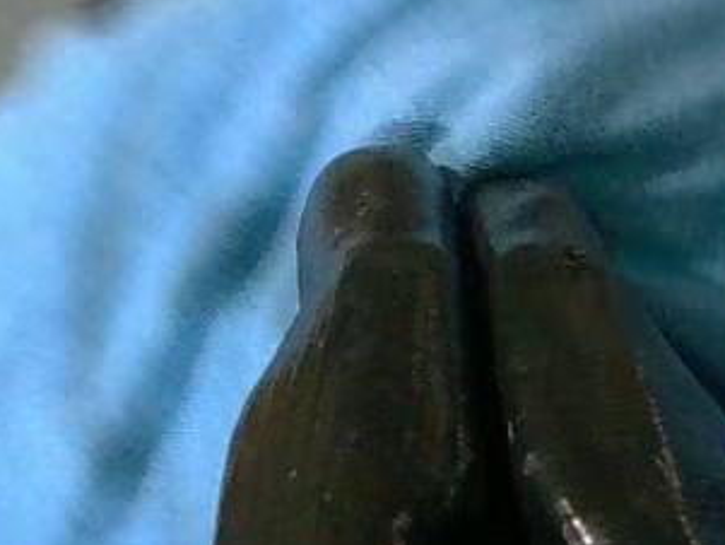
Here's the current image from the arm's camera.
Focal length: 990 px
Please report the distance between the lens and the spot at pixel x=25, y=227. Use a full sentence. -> From the viewpoint of this photo, the spot at pixel x=25, y=227 is 127 mm away.
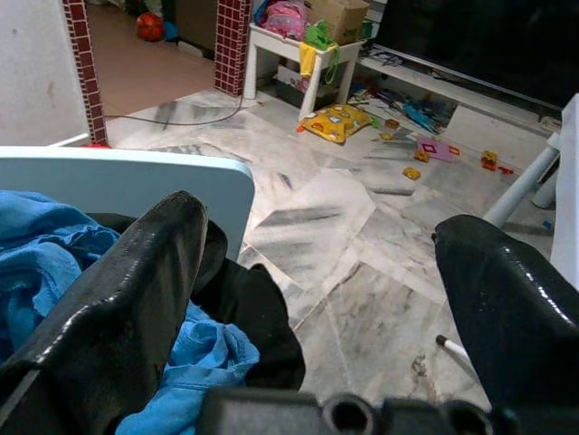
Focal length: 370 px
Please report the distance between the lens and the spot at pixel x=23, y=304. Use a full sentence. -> From the viewpoint of this photo, the spot at pixel x=23, y=304 is 190 mm away.
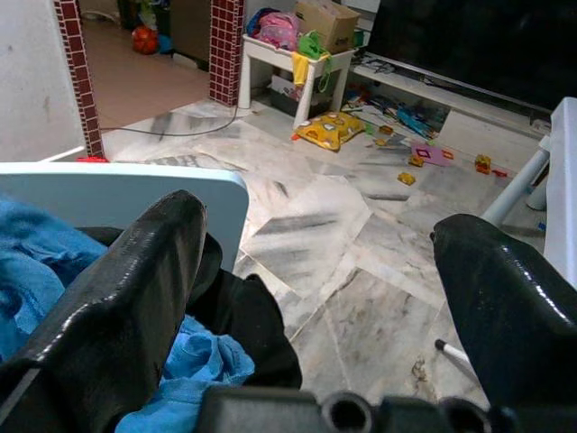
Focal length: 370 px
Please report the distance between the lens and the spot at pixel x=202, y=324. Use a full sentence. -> From the viewpoint of this photo, the spot at pixel x=202, y=324 is 323 mm away.
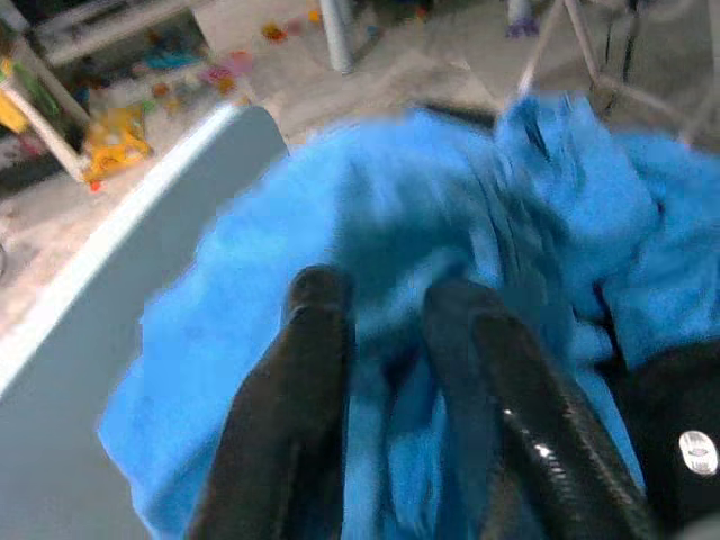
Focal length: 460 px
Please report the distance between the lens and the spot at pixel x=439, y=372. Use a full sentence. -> From the viewpoint of this photo, the spot at pixel x=439, y=372 is 87 mm away.
